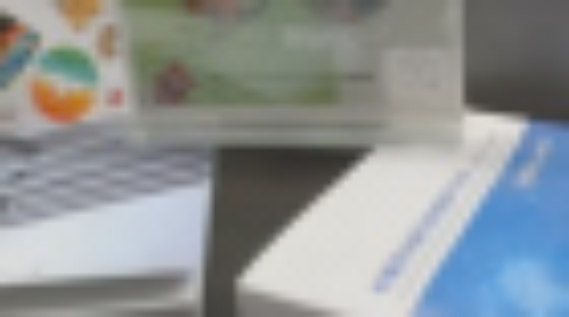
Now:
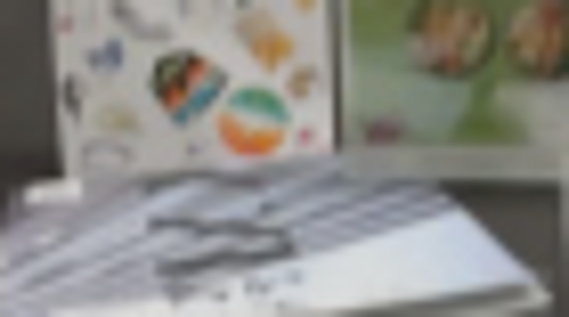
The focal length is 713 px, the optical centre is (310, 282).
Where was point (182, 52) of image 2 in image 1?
out of view
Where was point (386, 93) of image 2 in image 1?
[164, 46]
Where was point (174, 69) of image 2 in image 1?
out of view
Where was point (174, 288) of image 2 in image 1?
out of view
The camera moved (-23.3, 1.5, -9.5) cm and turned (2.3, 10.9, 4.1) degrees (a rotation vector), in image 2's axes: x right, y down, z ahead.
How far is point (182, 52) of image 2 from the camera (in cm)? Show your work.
In image 1: out of view, so can't triangulate
Depth by eye ≈ 51.5 cm
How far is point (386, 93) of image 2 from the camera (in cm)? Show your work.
In image 1: (164, 46)
Lens distortion: too large to triangulate
Depth by eye ≈ 49.1 cm
